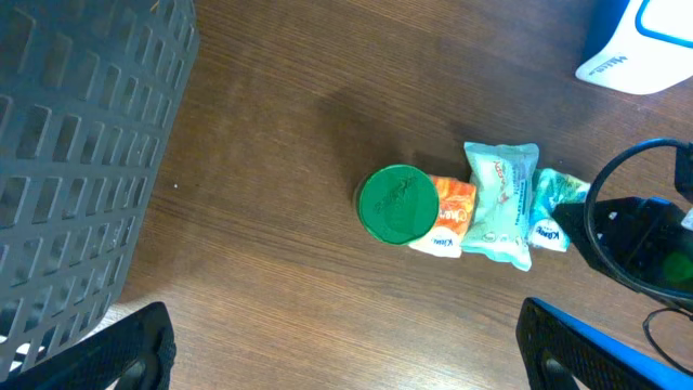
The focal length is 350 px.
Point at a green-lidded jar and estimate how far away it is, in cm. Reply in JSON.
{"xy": [395, 195], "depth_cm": 28.5}
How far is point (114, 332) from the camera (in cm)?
7.6
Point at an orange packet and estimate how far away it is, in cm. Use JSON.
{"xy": [439, 244], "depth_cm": 34.0}
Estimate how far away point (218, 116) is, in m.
0.360
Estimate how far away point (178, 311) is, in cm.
36.1
